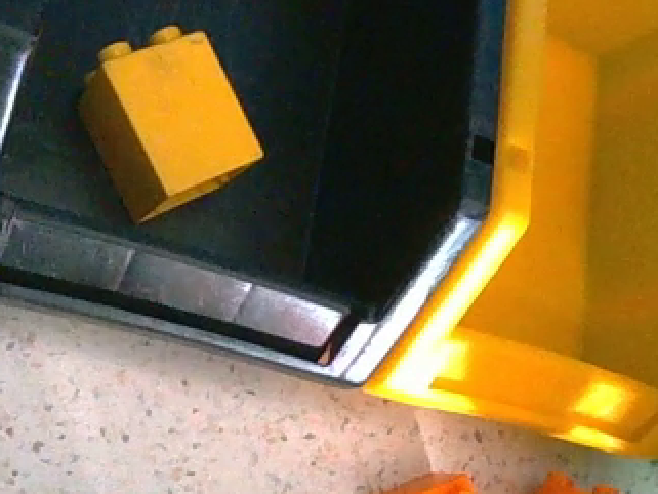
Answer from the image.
**Work out how much farther the point at (343, 478) lies from the camera than the point at (333, 353) does.**
3.4 cm

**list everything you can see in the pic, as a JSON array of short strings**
["yellow toy brick", "black bin", "yellow bin", "speckled surface", "orange objects at the bottom edge"]

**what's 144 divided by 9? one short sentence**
144 divided by 9 is 16.

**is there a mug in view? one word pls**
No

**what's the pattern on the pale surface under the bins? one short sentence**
It's covered in small, irregular darker speckles.

**the point at (640, 269) vs the point at (230, 39), which is further away**
The point at (640, 269)

**Check which of the point at (9, 228) and the black bin at (244, 304) is farther from the camera.**
The black bin at (244, 304)

